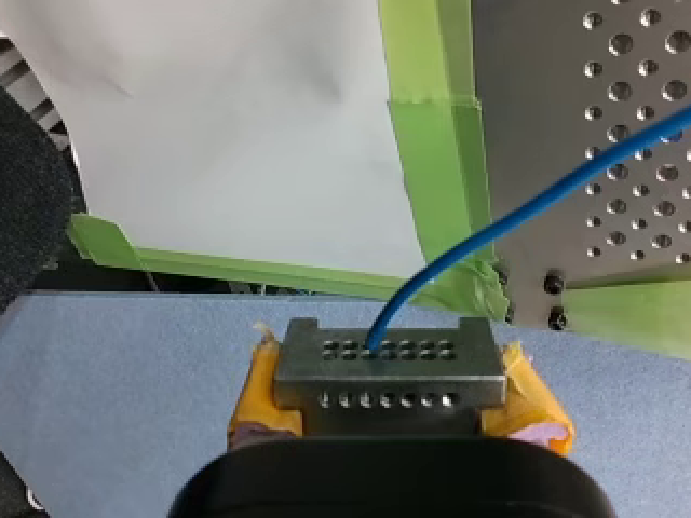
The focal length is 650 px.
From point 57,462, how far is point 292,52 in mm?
526

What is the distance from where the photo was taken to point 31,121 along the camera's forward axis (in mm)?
454

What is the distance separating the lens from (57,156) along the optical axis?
46.7 cm

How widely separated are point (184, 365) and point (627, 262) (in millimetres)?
345

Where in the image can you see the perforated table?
[672, 104]

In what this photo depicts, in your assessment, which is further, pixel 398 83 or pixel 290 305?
pixel 290 305

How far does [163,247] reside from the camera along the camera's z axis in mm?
485

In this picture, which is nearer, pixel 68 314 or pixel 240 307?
pixel 240 307

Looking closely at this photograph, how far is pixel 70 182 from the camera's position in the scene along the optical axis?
18.72 inches

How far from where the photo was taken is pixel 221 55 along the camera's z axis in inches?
13.16

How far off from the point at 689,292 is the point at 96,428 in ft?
1.671

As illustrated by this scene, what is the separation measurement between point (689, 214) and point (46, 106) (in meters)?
0.428

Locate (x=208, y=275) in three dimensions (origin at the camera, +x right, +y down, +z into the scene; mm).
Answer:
(-102, 12, 488)

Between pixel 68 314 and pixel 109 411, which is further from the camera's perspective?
pixel 109 411

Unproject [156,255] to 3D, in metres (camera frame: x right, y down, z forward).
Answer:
(-0.142, -0.002, 0.497)

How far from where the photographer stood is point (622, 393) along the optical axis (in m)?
0.421

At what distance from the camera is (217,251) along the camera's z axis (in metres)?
0.462

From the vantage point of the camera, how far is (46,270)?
0.548 metres

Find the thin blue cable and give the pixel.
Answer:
[588, 171]
